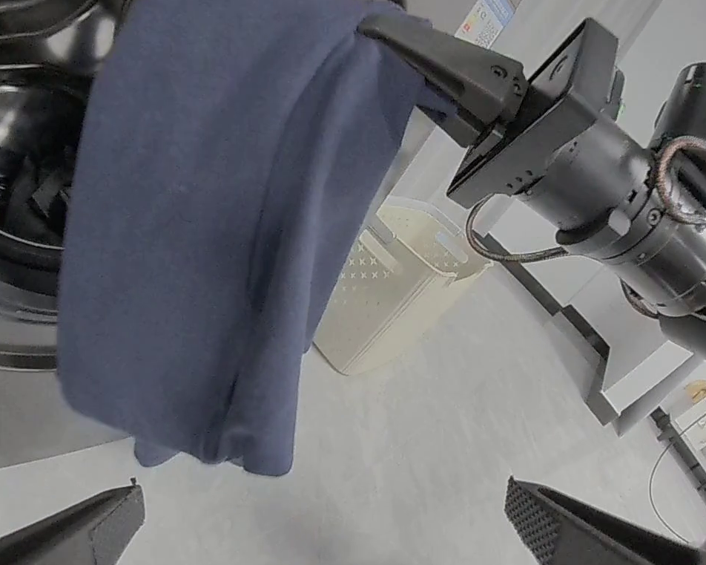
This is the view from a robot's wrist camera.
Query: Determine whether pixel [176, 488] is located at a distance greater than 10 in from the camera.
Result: yes
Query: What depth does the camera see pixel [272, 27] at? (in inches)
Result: 5.7 in
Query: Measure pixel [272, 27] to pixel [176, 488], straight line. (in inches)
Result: 23.4 in
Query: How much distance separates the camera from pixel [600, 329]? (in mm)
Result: 2330 mm
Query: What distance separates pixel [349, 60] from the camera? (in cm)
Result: 14.9 cm
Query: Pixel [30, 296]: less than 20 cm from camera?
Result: no
